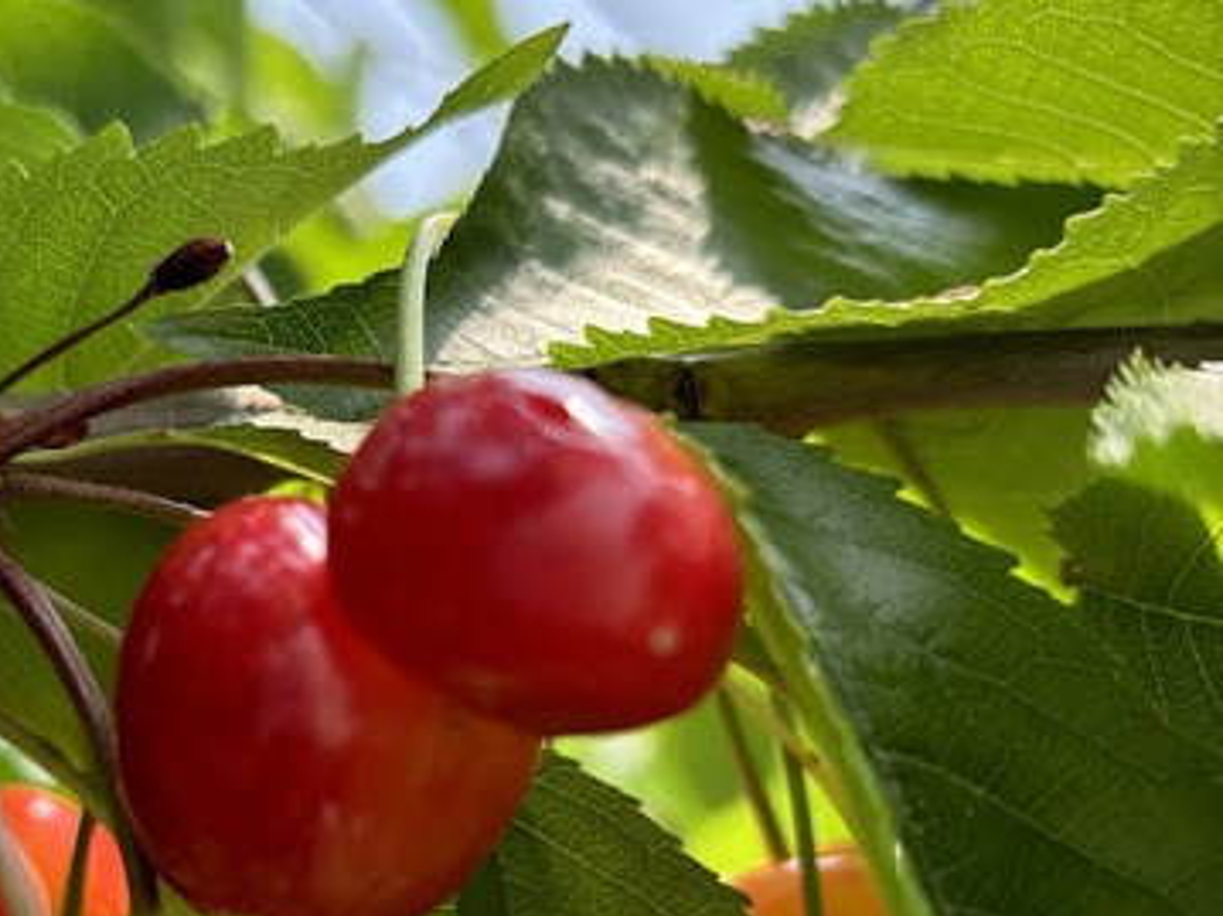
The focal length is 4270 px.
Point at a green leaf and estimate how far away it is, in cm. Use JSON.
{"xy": [652, 233], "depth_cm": 28.5}
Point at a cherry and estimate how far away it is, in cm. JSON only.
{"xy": [298, 744], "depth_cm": 20.5}
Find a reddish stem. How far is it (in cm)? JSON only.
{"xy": [178, 383], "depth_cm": 23.5}
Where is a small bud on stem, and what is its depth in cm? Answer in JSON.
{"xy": [155, 284], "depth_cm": 25.0}
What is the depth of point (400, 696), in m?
0.206
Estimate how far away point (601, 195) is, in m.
0.285
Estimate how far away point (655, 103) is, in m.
0.296
